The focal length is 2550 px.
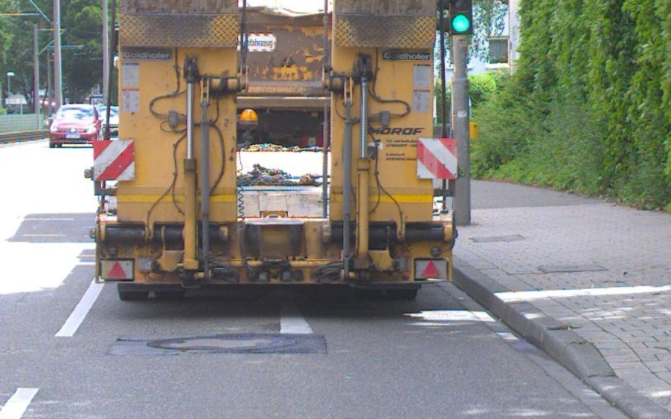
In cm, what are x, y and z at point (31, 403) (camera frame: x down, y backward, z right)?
(101, -1337, -159)

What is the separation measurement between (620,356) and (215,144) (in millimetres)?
3844

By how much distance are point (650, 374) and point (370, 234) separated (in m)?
3.65

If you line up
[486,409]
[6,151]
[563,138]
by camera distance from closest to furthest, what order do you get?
[486,409] < [563,138] < [6,151]

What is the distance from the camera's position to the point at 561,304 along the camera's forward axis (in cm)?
1834

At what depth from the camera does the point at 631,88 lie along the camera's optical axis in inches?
1336

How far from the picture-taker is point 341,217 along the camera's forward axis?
17.8m

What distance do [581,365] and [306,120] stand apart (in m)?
14.1

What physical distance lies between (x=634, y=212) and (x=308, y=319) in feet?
44.0

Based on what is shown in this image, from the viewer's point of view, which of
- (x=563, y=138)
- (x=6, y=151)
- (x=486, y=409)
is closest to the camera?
(x=486, y=409)

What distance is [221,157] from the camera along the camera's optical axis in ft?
57.1

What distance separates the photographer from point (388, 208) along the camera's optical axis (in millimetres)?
17183

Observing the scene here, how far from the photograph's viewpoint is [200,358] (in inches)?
616

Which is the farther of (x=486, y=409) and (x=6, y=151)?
(x=6, y=151)

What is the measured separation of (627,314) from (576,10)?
25.6 m

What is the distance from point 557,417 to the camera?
41.9 ft

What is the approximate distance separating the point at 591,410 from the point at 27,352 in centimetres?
428

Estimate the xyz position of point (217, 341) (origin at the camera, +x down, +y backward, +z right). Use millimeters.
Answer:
(857, -16744, -773)

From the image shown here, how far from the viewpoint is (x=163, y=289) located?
1762 centimetres

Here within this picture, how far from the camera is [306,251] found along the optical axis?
1776 centimetres

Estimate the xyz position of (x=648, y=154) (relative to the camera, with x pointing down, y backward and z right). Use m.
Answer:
(-0.73, -33.69, 4.15)

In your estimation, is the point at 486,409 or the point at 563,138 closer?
the point at 486,409
